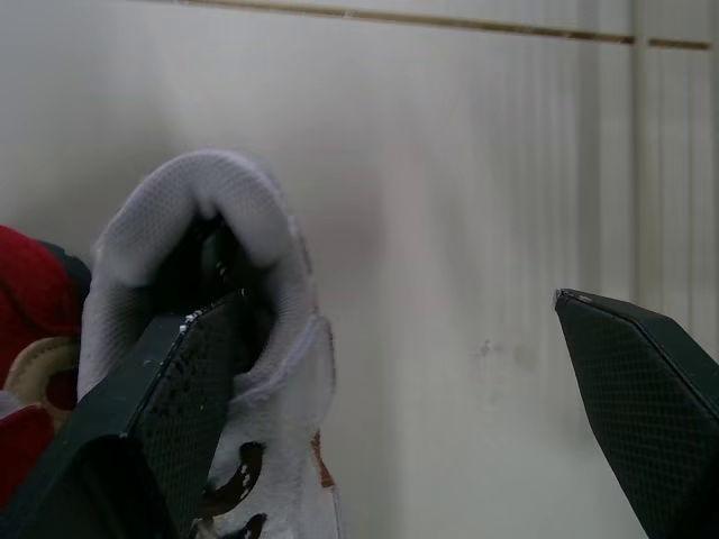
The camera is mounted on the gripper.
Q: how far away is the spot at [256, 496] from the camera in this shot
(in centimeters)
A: That's 8.7 centimeters.
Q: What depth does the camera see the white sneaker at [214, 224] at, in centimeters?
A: It's roughly 9.3 centimeters from the lens.
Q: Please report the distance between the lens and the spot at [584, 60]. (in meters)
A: About 0.157 meters from the camera.
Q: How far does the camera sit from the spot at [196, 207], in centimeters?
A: Close to 9.0 centimeters.
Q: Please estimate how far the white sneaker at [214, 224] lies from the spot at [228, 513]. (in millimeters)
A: Best guess: 59 millimeters.
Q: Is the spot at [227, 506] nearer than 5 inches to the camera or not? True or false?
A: true
